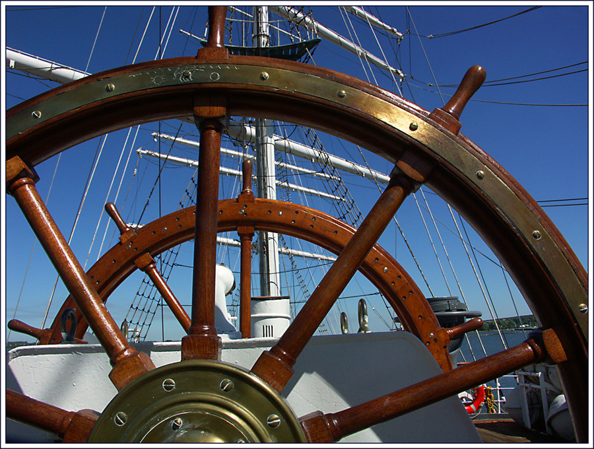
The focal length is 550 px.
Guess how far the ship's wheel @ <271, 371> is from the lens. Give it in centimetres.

About 95.6cm

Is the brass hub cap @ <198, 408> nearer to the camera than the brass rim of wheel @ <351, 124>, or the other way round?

The brass hub cap

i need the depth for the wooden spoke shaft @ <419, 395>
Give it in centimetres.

About 96.6cm

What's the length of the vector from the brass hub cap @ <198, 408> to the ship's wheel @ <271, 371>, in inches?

About 5.5in

